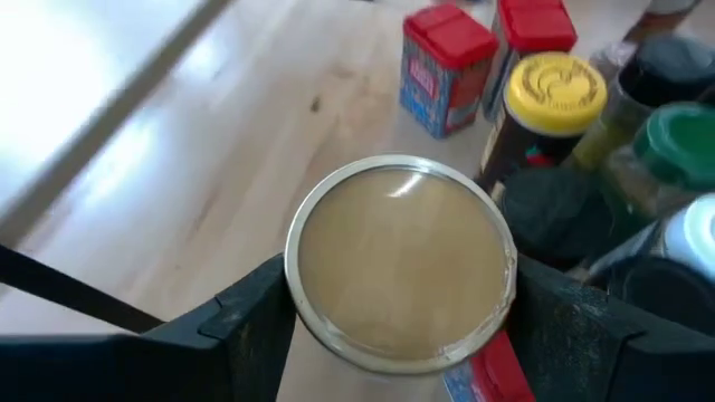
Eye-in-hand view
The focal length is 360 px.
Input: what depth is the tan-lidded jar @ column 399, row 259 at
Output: Approximately 94 mm.
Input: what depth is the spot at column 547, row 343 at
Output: Approximately 78 mm.
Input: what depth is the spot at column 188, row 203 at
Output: Approximately 291 mm.
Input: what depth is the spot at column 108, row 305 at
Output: Approximately 166 mm.
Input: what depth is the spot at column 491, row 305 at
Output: Approximately 87 mm.
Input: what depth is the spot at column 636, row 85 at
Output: Approximately 206 mm.
